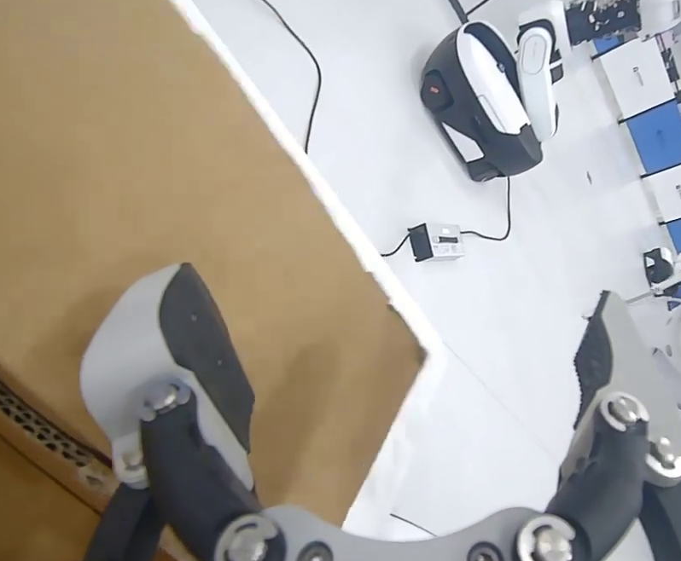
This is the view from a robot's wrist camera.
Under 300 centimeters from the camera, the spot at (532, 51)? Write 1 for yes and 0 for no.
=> 1
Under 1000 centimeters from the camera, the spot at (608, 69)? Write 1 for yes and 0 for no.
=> 1
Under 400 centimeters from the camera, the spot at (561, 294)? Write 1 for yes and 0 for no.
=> 1
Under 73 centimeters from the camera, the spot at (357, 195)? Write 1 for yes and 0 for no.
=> 0
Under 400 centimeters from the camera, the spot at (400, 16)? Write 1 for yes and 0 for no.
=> 1
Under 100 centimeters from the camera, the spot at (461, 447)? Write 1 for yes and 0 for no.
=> 0
